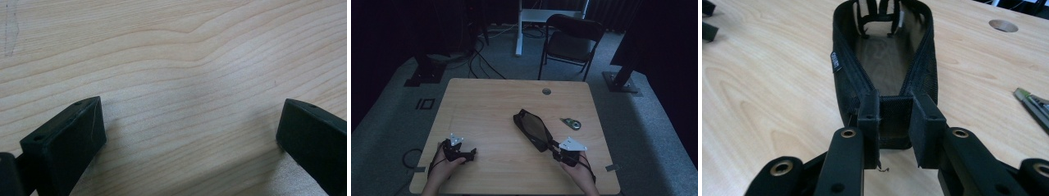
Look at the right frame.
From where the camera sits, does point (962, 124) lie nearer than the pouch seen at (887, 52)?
Yep.

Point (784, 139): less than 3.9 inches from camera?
Nope.

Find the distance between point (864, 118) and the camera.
That's 7.6 centimeters.

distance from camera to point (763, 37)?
Roughly 28.2 centimeters.

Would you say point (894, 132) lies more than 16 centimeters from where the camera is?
Nope.

